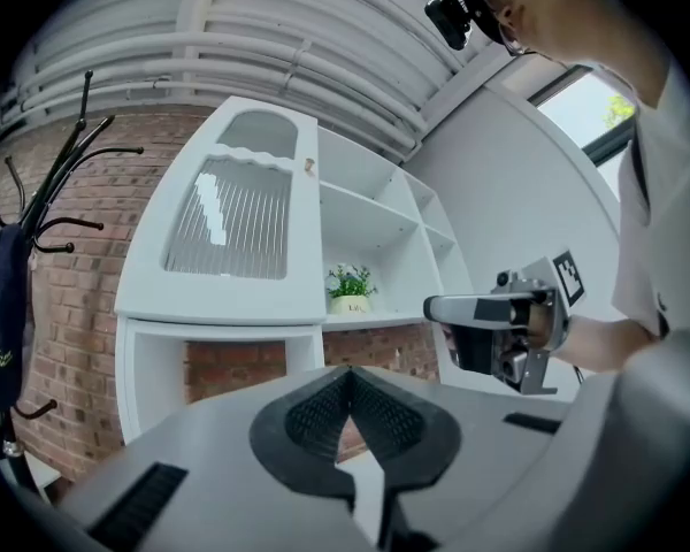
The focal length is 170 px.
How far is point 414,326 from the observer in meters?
0.829

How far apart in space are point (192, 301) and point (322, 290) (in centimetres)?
18.4

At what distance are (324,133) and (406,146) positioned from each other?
96.4cm

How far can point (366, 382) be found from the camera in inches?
3.43

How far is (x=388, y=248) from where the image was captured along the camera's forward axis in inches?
27.59

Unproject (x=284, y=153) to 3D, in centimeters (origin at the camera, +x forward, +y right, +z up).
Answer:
(35.3, -14.3, 29.1)

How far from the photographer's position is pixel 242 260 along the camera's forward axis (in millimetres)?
237

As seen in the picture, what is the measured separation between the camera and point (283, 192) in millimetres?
314

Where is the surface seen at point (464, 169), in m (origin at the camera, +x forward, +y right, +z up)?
(0.971, 0.828, 0.751)

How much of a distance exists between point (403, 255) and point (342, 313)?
328 millimetres

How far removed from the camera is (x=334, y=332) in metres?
0.599

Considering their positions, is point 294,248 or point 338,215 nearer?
point 294,248

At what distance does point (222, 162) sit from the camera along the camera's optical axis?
0.271 meters

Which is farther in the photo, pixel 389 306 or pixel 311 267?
pixel 389 306

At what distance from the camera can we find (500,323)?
0.122 metres

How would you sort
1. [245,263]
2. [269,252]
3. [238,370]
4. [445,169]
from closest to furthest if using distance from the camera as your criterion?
1. [245,263]
2. [269,252]
3. [238,370]
4. [445,169]

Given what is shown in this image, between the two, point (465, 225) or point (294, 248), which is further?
point (465, 225)

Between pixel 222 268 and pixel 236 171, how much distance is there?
20.7 cm

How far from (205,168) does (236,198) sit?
101 mm

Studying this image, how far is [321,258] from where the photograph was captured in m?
0.291

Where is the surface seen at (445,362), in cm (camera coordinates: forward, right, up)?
(70.5, 47.8, -41.2)

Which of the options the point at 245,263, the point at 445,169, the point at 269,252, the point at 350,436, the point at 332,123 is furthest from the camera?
the point at 445,169

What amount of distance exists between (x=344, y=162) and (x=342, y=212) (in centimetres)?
32.3
